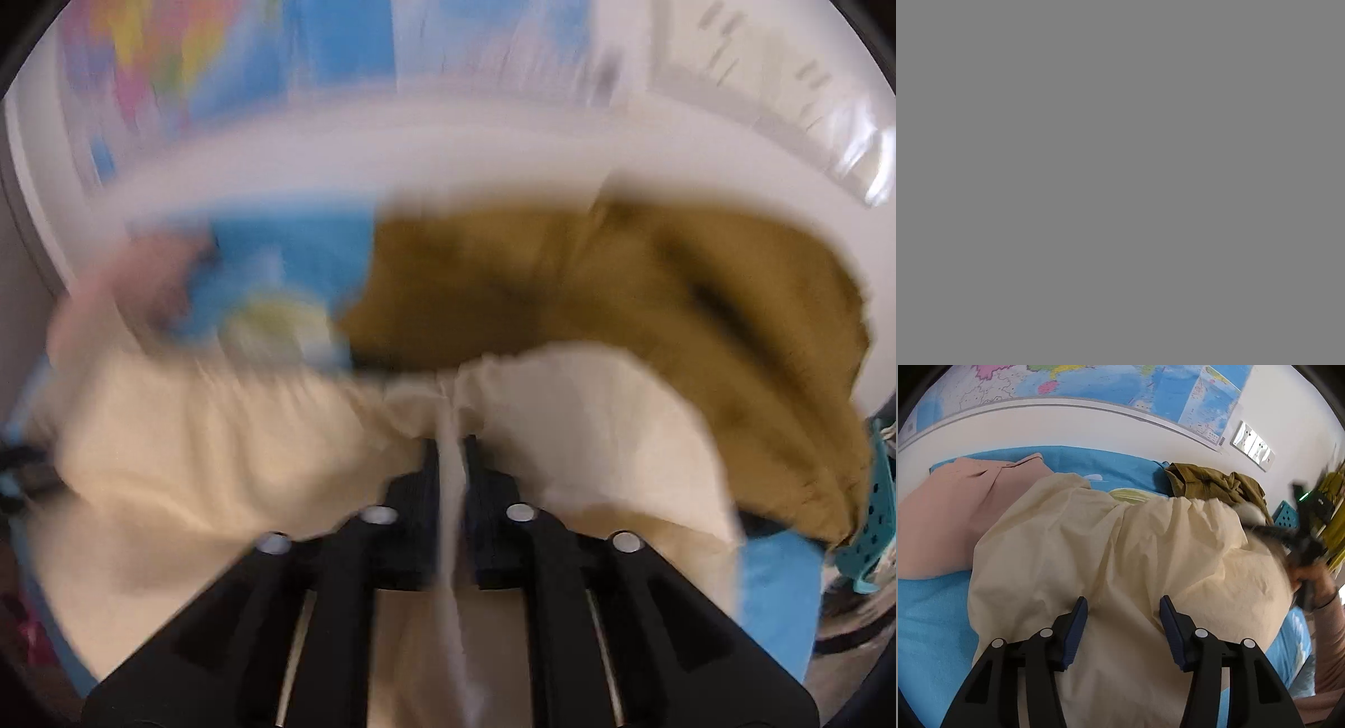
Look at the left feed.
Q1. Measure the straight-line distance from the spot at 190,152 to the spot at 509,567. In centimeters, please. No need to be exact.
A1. around 45 cm

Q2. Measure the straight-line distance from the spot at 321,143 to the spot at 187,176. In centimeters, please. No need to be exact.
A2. around 21 cm

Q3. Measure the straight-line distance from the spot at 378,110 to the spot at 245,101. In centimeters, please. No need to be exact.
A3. around 14 cm

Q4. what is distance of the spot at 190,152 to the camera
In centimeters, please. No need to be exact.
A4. around 25 cm

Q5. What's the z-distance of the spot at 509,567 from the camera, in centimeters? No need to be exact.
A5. around 6 cm

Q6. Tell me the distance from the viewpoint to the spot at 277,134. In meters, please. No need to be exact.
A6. around 0.23 m

